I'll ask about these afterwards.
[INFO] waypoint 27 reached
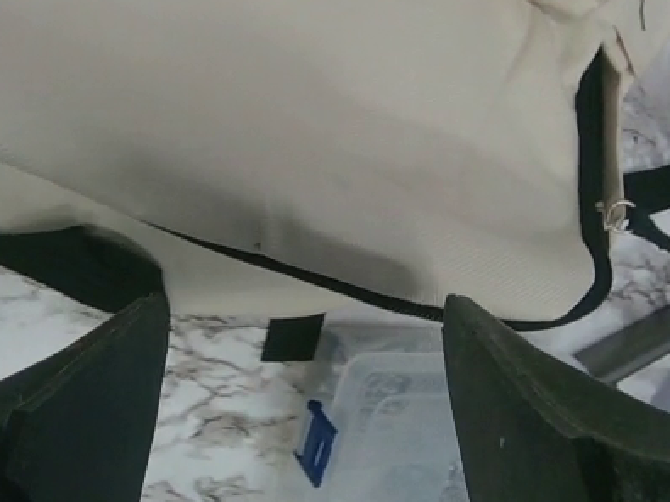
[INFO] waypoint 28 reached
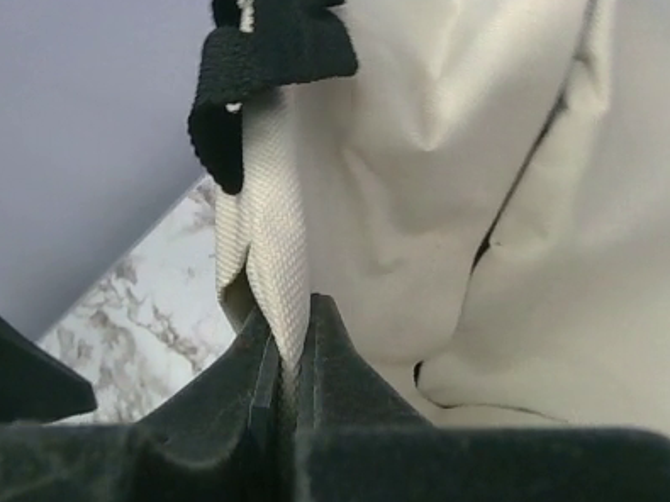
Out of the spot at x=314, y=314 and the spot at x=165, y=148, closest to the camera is the spot at x=314, y=314.
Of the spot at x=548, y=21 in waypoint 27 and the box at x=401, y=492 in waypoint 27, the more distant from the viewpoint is the box at x=401, y=492 in waypoint 27.
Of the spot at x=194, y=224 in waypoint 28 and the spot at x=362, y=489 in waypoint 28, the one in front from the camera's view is the spot at x=362, y=489 in waypoint 28.
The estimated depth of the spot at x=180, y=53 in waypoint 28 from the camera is 683 millimeters.
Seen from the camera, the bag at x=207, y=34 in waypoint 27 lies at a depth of 178 millimeters.
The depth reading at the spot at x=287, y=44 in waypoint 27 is 195 millimeters.
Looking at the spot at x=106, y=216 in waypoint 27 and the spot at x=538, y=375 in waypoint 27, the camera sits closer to the spot at x=538, y=375 in waypoint 27.
